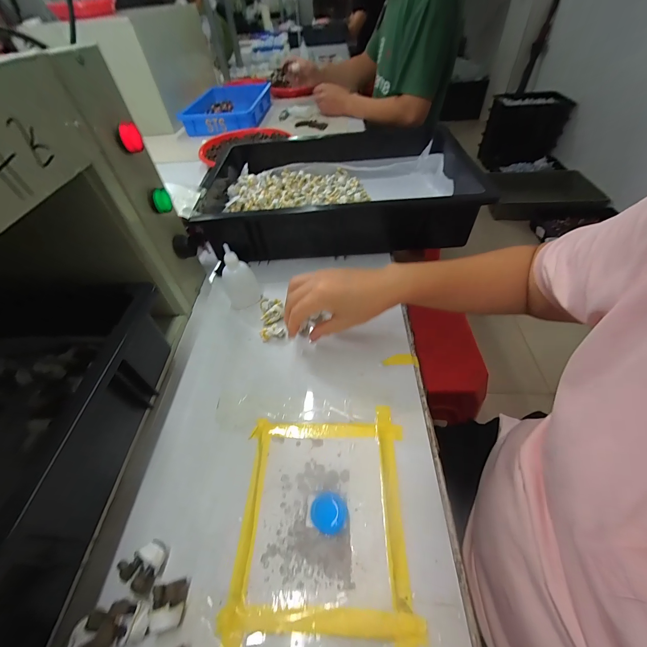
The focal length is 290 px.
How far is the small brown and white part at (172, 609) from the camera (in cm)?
21.3
